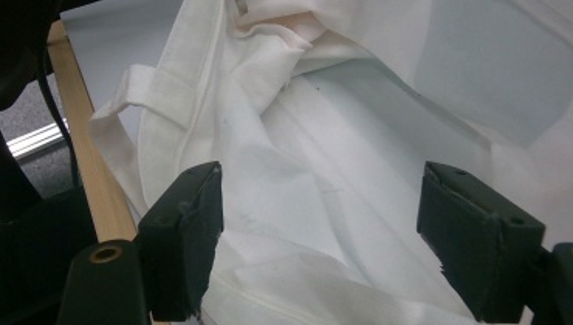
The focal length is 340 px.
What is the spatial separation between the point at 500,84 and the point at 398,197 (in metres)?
0.09

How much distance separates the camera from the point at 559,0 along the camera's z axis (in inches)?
5.60

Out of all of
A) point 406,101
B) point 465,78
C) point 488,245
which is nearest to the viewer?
point 488,245

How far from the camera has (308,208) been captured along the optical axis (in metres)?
0.21

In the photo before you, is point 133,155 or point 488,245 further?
point 133,155

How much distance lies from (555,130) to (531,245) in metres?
0.14

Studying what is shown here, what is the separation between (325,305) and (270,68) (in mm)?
179

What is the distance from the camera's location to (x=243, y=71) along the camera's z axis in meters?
0.25

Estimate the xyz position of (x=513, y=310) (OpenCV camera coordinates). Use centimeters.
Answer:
(4.9, 3.2, 7.1)

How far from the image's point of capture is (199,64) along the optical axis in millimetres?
208

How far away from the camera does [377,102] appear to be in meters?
0.29

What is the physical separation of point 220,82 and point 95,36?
0.24 meters

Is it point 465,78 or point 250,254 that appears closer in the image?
point 250,254

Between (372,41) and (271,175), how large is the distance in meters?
0.14

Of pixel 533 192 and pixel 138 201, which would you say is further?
pixel 138 201

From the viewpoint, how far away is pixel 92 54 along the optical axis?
36.4 centimetres

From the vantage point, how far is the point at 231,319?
0.428 feet

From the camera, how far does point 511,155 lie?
7.85 inches

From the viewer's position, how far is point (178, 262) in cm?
7.1

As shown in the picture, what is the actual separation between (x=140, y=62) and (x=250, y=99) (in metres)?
0.18

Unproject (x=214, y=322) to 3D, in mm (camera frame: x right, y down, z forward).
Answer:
(-27, 61, 128)

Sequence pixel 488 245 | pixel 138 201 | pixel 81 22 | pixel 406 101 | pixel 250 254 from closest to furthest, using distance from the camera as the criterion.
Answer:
pixel 488 245
pixel 250 254
pixel 138 201
pixel 406 101
pixel 81 22

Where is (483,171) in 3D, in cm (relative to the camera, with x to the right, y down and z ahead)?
(14.1, 0.6, 23.7)
